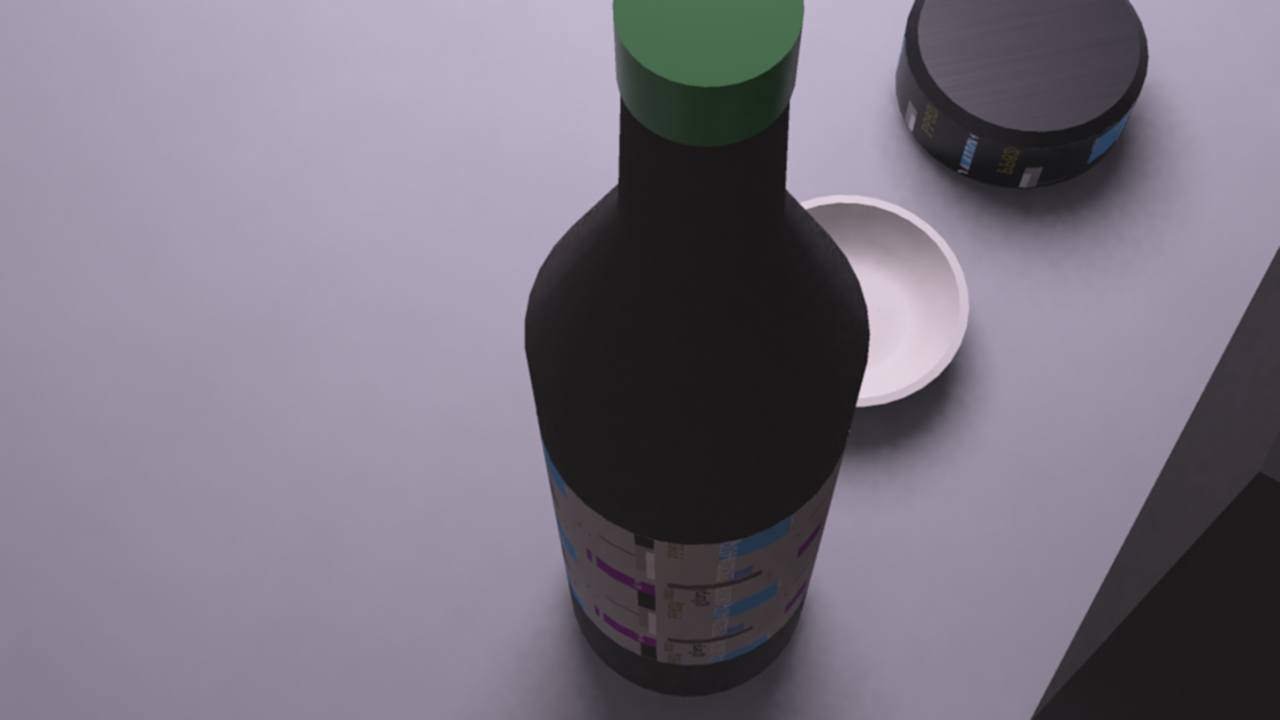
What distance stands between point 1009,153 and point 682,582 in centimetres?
23.4

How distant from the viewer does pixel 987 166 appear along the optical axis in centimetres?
57.6

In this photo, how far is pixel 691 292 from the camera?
0.310 meters

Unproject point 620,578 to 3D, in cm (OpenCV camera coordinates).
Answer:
(-0.5, 5.6, 41.8)

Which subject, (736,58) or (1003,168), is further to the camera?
(1003,168)

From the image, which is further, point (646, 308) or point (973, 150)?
point (973, 150)

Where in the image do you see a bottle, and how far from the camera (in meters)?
[696, 357], 0.320 meters

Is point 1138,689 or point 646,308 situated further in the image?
point 1138,689

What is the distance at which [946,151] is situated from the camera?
0.581 metres

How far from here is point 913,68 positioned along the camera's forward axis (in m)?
0.573

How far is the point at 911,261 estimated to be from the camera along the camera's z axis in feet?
1.861

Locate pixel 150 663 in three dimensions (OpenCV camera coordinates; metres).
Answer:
(-0.155, 0.096, 0.522)

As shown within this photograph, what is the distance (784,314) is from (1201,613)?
13.0 cm

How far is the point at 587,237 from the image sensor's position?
1.086 ft

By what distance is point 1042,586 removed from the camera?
0.528m

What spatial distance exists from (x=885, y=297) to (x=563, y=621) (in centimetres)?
15.7

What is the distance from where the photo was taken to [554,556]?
53.4 centimetres

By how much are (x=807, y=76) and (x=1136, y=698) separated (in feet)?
0.884
